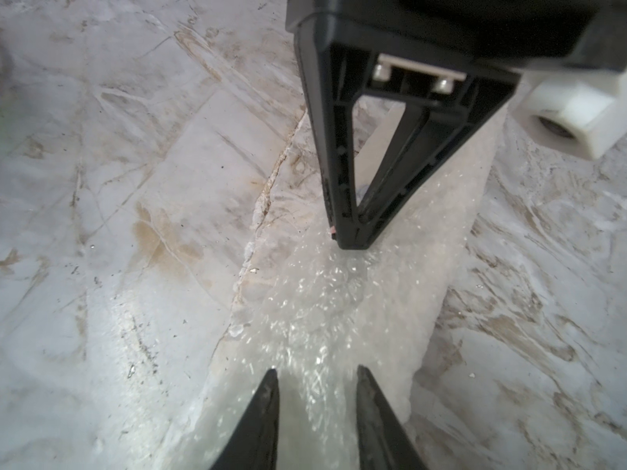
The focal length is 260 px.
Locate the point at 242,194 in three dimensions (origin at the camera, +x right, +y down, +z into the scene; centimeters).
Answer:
(-5.3, -2.8, 19.9)

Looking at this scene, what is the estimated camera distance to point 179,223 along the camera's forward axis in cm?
18.3

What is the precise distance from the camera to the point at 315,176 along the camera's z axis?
214mm

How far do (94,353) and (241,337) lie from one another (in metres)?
0.077

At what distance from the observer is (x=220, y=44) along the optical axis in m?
0.263

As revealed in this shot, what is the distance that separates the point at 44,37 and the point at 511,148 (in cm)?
44.5

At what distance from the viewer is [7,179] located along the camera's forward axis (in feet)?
0.586

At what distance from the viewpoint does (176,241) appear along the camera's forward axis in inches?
6.97

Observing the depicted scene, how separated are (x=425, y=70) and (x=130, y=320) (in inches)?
7.20

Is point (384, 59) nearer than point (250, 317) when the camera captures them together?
Yes

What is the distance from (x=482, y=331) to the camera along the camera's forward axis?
18.1 cm

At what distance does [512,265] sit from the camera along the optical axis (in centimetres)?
20.6

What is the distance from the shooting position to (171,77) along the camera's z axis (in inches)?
9.29

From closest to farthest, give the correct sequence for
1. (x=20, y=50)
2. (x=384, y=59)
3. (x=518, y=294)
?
(x=384, y=59) → (x=518, y=294) → (x=20, y=50)

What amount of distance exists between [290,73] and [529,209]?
25.3 centimetres

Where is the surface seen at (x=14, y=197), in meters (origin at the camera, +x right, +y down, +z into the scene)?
(-0.194, -0.023, 0.175)

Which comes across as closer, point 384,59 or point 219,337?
point 384,59

